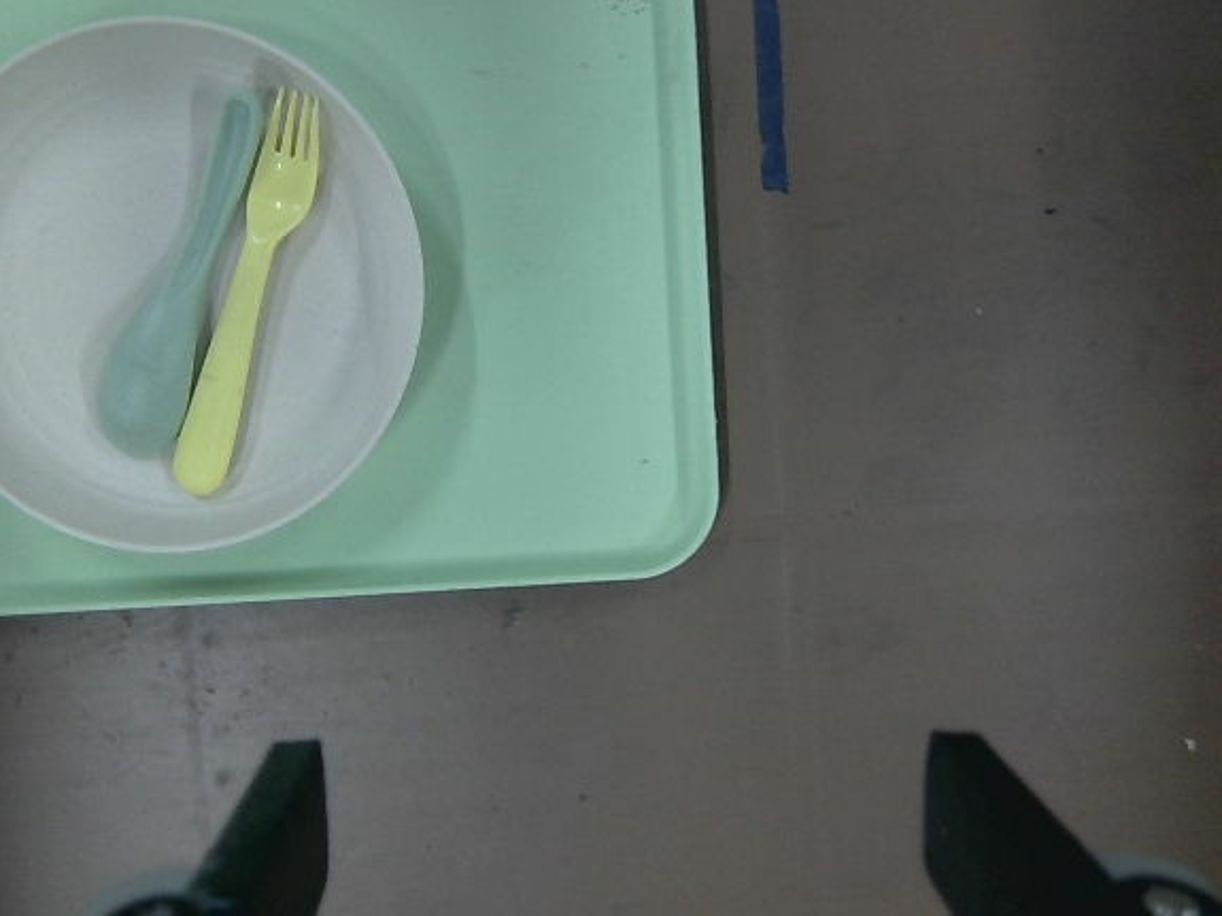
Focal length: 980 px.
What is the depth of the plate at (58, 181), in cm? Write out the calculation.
Actual span ≈ 19.7 cm
Edge pixels: (159, 18), (159, 551)
Span in the image = 551 - 18 = 533 px
Distance = focal length × actual span / span in the image = 980 × 19.7 / 533 = 36.2 cm
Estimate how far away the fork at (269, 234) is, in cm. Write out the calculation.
Actual span ≈ 15.7 cm
Edge pixels: (197, 493), (309, 94)
Span in the image = √((309 - 197)² + (493 - 94)²) = 414 px
Distance = focal length × actual span / span in the image = 980 × 15.7 / 414 = 37.2 cm
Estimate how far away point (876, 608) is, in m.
0.389
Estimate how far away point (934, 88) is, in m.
0.377
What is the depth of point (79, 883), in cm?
39.7
